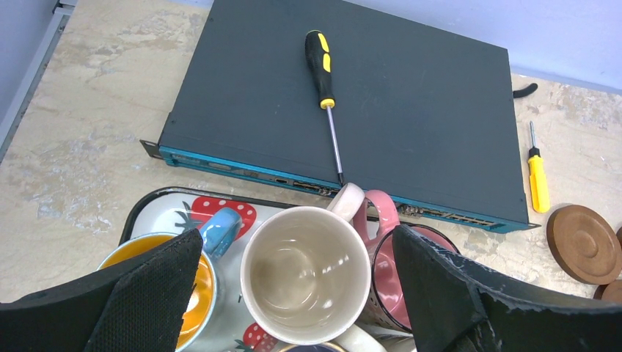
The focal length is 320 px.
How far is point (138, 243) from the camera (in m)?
0.224
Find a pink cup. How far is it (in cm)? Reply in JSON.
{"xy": [385, 313], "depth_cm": 23.0}
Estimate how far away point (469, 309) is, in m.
0.079
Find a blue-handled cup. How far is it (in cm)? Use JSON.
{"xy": [218, 231], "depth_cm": 25.4}
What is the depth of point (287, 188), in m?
0.379
